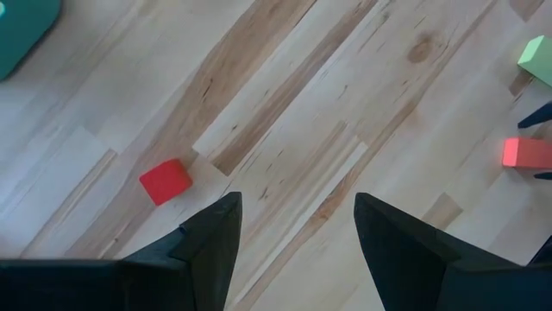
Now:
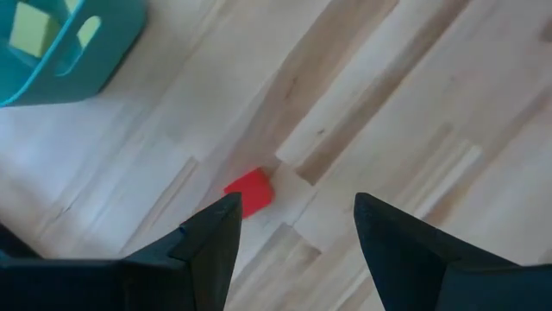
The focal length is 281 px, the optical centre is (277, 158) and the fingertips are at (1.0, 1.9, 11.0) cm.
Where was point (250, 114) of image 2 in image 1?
[169, 109]
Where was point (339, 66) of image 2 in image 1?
[252, 69]
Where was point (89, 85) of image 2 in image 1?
out of view
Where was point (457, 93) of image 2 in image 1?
[350, 97]
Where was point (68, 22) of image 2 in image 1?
out of view
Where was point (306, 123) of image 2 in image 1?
[221, 120]
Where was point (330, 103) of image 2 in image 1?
[244, 102]
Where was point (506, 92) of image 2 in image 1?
[386, 98]
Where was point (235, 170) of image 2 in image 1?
[154, 161]
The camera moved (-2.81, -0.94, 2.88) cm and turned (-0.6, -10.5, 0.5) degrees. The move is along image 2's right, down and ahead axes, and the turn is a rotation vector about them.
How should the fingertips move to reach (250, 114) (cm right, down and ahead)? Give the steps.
In image 1: (169, 109)
Lens distortion: small
With the camera's turn undone = (169, 109) rotated by (0.6, 10.5, -0.5) degrees = (224, 109)
Shift in x = 224 − 250 = -26 px
Pixels from centre = 224 − 277 = -53 px
Depth = (focal length × move right − pixels from centre × move ahead) ÷ shift = (281 × (-2.81) − (-53) × 2.88) ÷ (-26) = (-789.61 − (-152.64)) ÷ (-26) = -636.97 ÷ (-26) = 24.5 cm
Right of the camera = (x − centre x) × depth ÷ focal length = (250 − 277) × 24.5 ÷ 281 = -2.4 cm
Down from the camera = (y − centre y) × depth ÷ focal length = (114 − 158) × 24.5 ÷ 281 = -3.8 cm
From the fingertips = (right, down, depth) − fingertips = (-2.4, -3.8, 24.5) − (1.0, 1.9, 11.0) = (-3.4, -5.7, 13.5) cm
Between the fingers? no
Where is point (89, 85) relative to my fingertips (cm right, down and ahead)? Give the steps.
In image 1: out of view, so can't triangulate
Depth ≈ 22.4 cm
Right of the camera ≈ -15.3 cm
Down from the camera ≈ -5.8 cm
From the fingertips = (right, down, depth) − fingertips = (-15.3, -5.8, 22.4) − (1.0, 1.9, 11.0) = (-16.3, -7.7, 11.4) cm
Between the fingers? no
